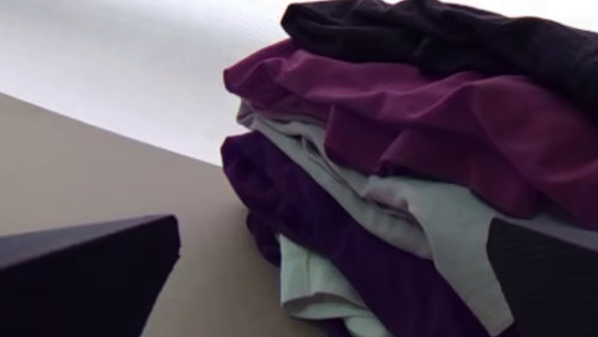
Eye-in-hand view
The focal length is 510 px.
(1) What's the distance from my viewpoint to the surface at [181, 159]? I need it in m. Return JSON.
Solution: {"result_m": 0.562}
(2) What's the distance from my viewpoint to the surface at [69, 317]? I need it in m. Return JSON.
Solution: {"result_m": 0.070}
(3) What's the distance from my viewpoint to the surface at [412, 187]? I need it in m. Return JSON.
Solution: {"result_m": 0.256}
(4) What's the distance from my viewpoint to the surface at [463, 46]? I need it in m. Return JSON.
Solution: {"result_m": 0.287}
(5) What's the distance from my viewpoint to the surface at [537, 242]? I need it in m. Return JSON.
Solution: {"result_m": 0.086}
(6) What's the distance from my viewpoint to the surface at [299, 277]? I need it in m. Return JSON.
Solution: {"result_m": 0.340}
